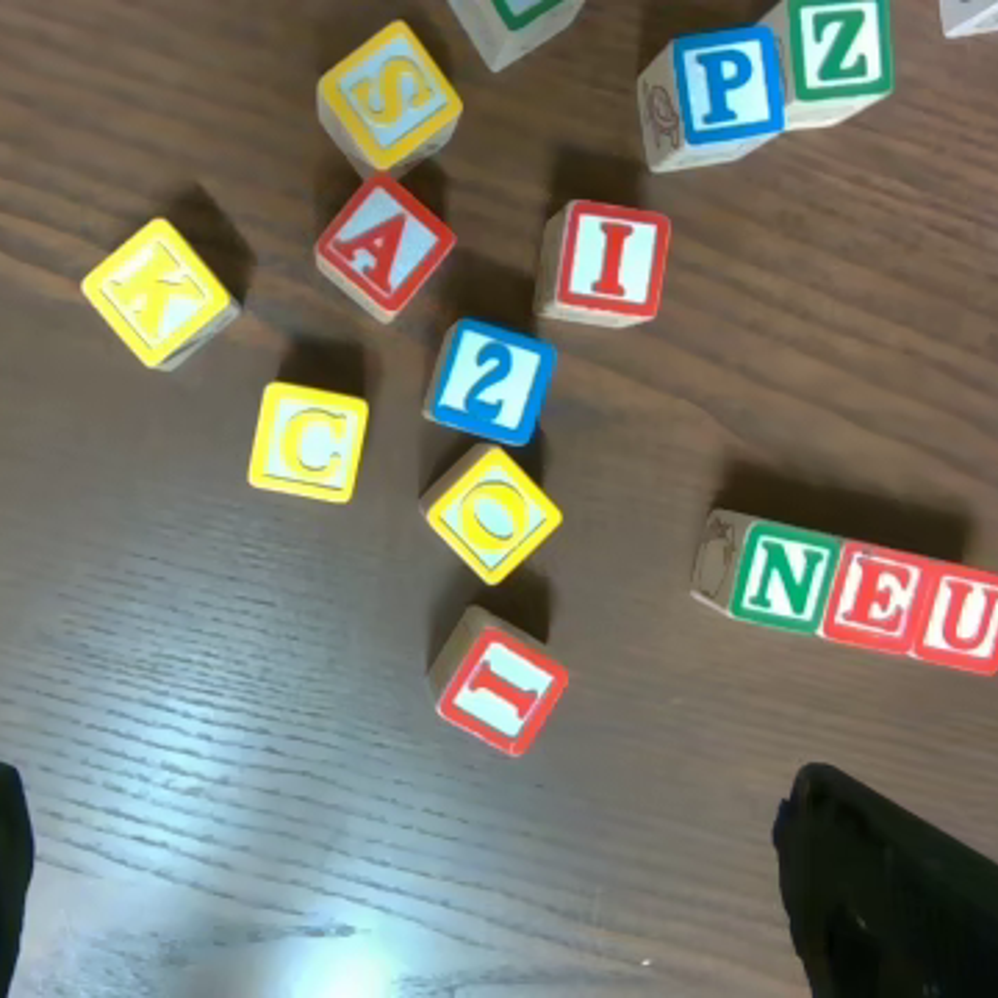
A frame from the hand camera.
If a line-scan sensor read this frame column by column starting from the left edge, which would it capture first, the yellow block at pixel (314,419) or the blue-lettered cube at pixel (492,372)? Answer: the yellow block
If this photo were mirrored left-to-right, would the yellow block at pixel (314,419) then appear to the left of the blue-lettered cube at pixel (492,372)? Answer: no
